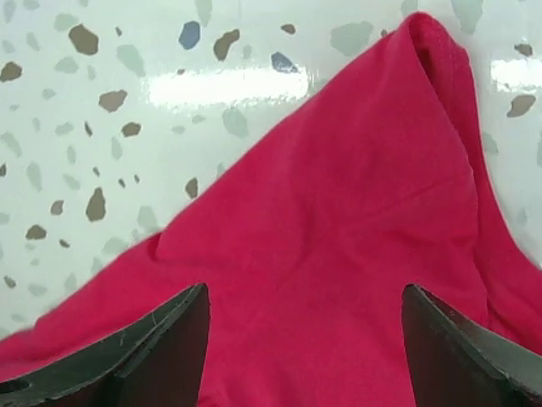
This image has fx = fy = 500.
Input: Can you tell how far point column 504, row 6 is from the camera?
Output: about 22.7 cm
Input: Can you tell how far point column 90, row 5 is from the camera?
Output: about 30.3 cm
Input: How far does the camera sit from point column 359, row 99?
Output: about 24.8 cm
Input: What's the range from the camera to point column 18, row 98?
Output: about 33.6 cm
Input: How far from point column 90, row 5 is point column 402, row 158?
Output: about 20.2 cm
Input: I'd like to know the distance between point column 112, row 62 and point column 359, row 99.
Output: about 15.3 cm
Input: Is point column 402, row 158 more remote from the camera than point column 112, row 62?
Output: no
